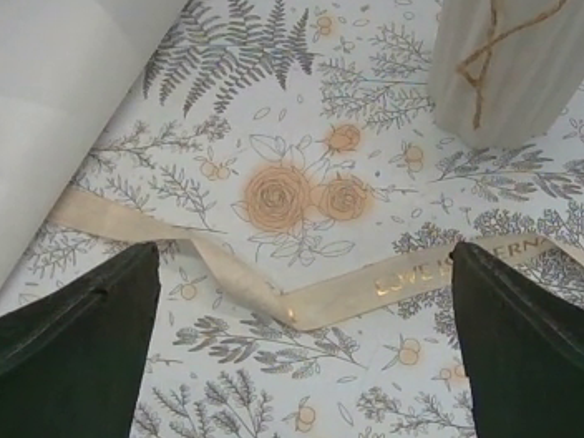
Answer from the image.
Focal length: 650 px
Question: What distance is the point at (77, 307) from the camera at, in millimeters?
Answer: 103 millimeters

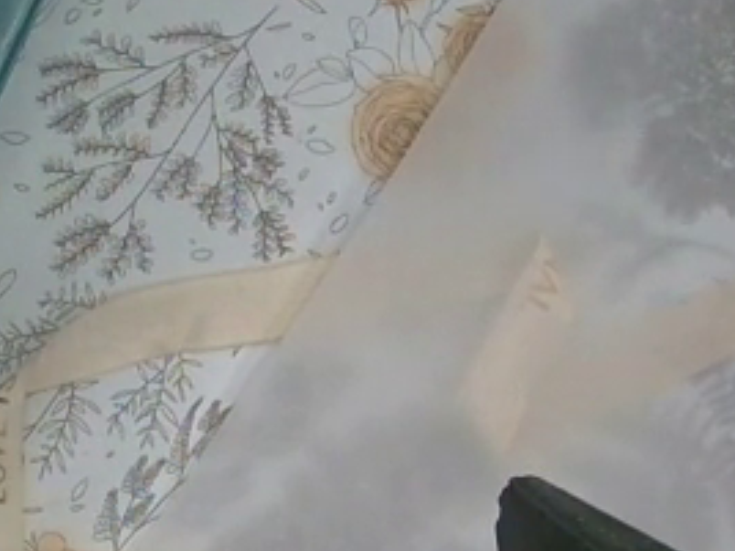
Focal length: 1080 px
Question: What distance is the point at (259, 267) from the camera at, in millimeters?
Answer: 378 millimeters

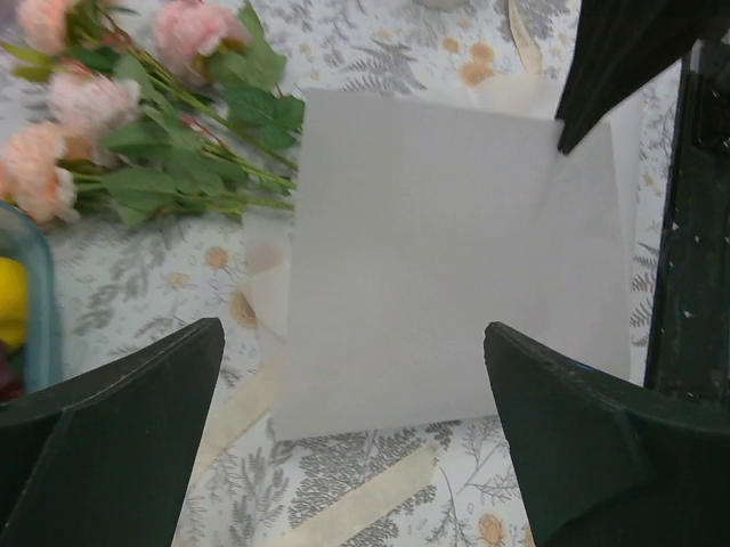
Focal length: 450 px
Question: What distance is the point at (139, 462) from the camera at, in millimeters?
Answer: 95 millimeters

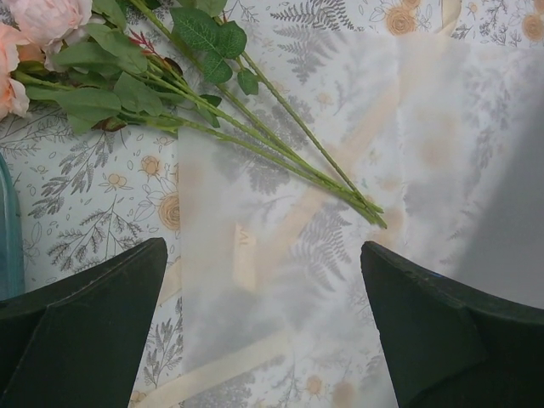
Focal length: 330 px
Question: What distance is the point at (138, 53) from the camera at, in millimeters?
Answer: 312 millimeters

